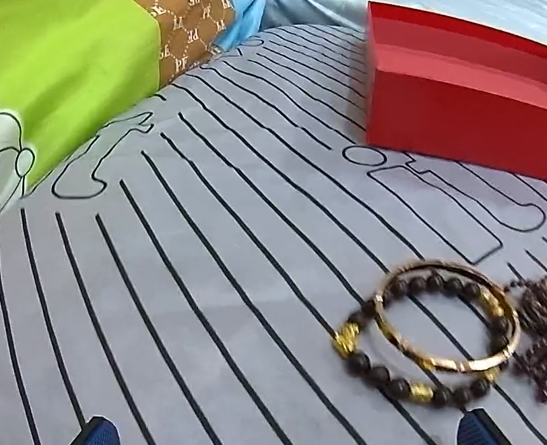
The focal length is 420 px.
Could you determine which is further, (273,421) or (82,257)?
(82,257)

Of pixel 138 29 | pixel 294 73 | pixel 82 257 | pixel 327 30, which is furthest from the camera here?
pixel 327 30

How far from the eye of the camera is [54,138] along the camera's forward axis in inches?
9.50

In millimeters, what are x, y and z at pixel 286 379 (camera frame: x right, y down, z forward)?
(4, 52, 131)

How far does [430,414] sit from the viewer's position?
0.391ft

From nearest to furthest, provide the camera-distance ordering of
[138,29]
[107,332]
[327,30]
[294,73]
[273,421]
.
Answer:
[273,421], [107,332], [138,29], [294,73], [327,30]

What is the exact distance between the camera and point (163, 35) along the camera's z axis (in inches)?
11.87

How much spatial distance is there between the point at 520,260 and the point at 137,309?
173 millimetres

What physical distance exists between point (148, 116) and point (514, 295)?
0.244 m

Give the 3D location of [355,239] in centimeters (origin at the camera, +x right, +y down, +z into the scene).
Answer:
(3.6, 0.7, 18.0)

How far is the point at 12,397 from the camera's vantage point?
4.67 inches

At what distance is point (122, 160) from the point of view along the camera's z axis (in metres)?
0.225

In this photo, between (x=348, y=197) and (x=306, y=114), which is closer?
(x=348, y=197)

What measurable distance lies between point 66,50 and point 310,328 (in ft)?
0.810

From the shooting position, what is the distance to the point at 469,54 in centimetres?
39.2

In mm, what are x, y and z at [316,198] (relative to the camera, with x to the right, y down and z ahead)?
(21, -12, 200)

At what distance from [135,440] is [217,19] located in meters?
0.383

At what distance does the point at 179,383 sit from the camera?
12.7 cm

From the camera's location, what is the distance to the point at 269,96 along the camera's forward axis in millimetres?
288

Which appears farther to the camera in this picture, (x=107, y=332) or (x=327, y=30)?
(x=327, y=30)

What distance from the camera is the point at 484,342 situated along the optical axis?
5.54 inches

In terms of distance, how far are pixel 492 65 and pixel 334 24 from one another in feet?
0.639

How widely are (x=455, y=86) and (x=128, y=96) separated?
0.220 m
